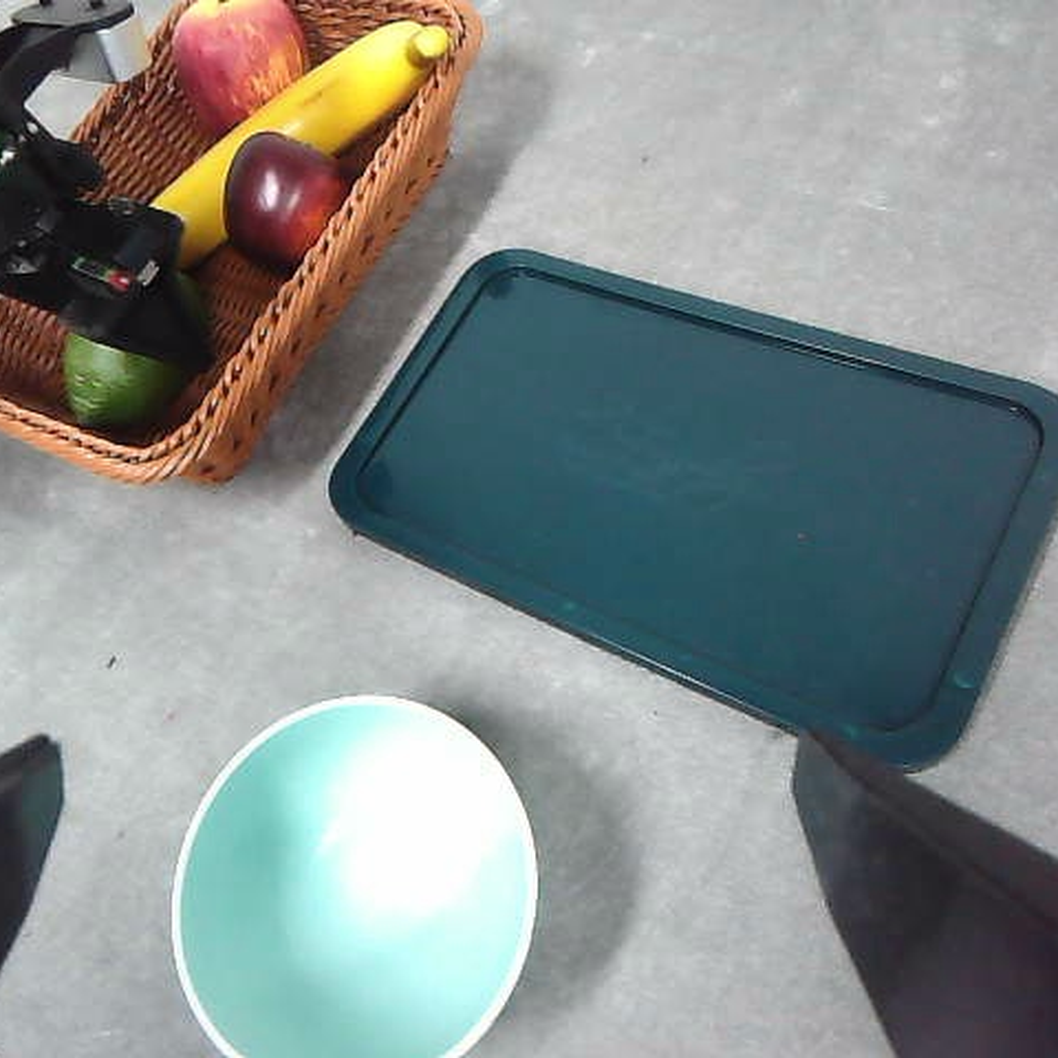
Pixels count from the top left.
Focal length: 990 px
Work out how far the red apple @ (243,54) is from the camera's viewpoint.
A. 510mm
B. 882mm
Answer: A
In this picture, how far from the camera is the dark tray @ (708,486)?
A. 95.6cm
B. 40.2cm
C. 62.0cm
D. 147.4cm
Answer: B
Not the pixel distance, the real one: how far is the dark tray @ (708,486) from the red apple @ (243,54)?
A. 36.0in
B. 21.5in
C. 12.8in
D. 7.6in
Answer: C
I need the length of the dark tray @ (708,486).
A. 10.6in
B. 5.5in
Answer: A
